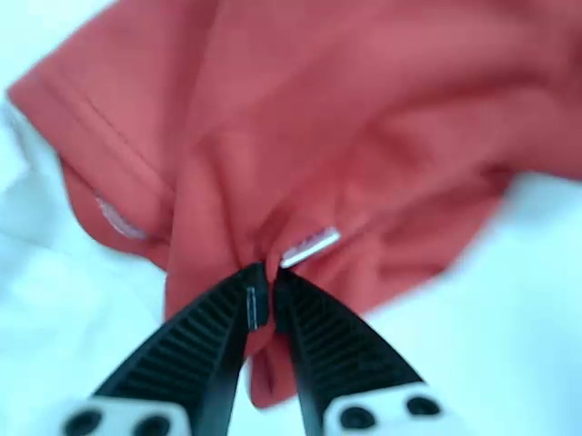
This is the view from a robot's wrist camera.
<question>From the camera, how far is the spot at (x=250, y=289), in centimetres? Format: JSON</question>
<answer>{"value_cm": 11.8}</answer>
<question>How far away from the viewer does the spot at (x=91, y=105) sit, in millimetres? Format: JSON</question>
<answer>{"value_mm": 130}</answer>
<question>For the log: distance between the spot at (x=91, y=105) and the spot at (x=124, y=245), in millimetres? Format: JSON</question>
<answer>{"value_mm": 47}</answer>
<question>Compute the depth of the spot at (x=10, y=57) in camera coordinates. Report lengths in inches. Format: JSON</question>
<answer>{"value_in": 5.7}</answer>
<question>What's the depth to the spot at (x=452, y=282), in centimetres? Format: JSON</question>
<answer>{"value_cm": 15.5}</answer>
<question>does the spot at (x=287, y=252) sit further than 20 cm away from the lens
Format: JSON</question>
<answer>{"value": false}</answer>
